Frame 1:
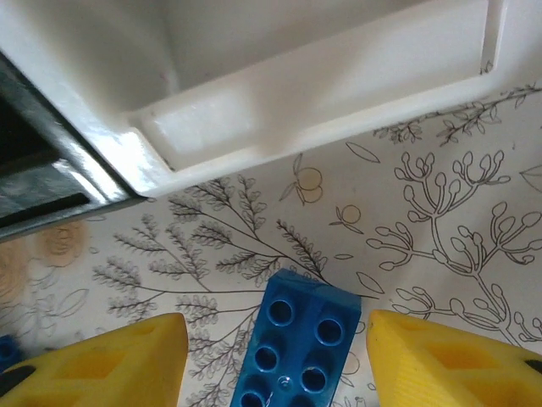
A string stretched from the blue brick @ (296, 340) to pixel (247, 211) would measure 5.2cm.
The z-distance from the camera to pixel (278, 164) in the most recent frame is 12.9cm.
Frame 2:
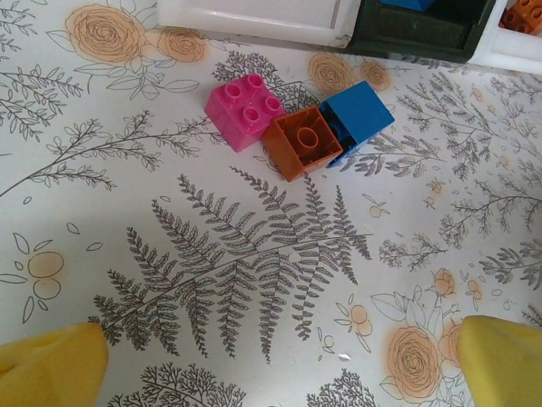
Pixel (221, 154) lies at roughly 19.8cm from the camera.
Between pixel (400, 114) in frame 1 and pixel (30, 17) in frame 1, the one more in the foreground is pixel (30, 17) in frame 1.
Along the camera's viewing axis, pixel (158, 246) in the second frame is 16.8cm out.
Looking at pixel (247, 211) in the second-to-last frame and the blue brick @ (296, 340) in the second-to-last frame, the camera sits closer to the blue brick @ (296, 340) in the second-to-last frame.
